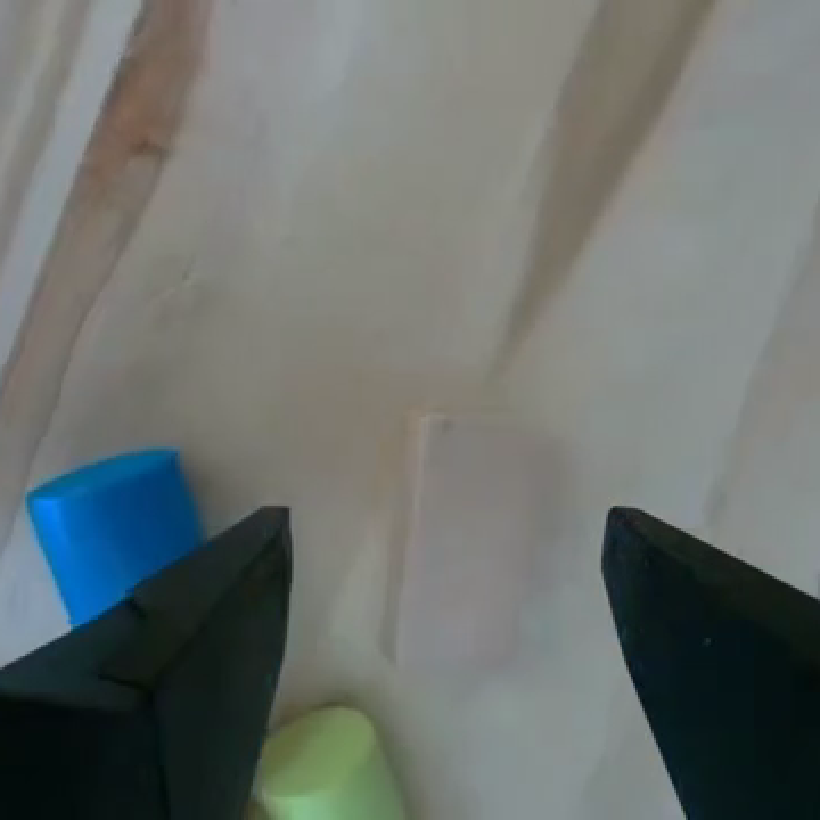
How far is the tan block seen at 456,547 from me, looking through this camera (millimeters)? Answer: ~194 millimeters
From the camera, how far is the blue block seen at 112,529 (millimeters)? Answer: ~147 millimeters
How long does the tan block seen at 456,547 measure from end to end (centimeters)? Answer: ~7.2 centimeters
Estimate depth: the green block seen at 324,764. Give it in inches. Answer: ~6.8 inches
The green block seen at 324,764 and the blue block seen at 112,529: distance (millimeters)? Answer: ~76 millimeters
